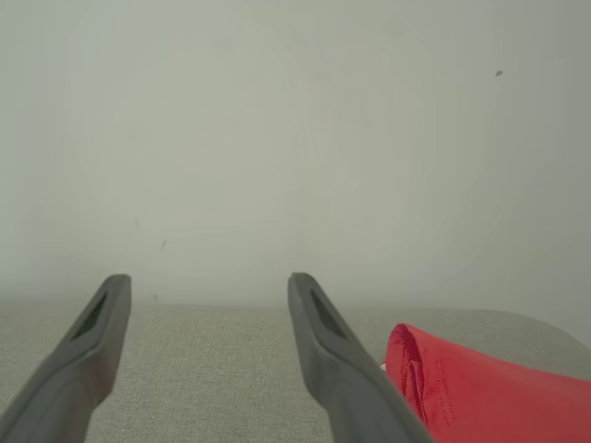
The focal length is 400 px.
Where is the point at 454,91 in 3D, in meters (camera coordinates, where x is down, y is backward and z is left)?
(-0.124, -0.432, -0.149)

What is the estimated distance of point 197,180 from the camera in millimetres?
467

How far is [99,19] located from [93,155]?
144 mm

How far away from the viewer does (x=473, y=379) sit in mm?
249

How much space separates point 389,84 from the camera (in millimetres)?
430

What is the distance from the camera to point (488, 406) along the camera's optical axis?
235mm

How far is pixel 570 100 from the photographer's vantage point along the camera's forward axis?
17.04 inches

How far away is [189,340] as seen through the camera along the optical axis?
0.329 metres

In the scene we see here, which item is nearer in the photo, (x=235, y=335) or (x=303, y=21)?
(x=235, y=335)

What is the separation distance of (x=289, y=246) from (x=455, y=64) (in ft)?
0.807

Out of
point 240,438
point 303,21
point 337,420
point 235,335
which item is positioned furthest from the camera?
point 303,21

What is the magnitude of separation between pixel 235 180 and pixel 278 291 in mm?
156

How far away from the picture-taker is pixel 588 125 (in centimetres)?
44.1

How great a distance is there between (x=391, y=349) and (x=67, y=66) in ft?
1.434

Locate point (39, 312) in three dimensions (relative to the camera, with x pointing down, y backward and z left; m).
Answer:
(0.093, -0.370, 0.271)

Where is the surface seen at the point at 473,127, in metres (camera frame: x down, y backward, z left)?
(-0.091, -0.444, -0.173)

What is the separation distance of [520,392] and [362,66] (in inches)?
12.44

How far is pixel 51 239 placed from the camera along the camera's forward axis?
0.499 m

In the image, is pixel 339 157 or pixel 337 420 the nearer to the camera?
pixel 337 420

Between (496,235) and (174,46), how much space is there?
0.404 metres

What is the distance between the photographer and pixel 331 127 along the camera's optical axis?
0.445 metres

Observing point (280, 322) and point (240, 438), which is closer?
point (240, 438)

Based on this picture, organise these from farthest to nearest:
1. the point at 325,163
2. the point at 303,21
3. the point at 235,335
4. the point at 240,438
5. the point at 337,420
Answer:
the point at 325,163, the point at 303,21, the point at 235,335, the point at 240,438, the point at 337,420
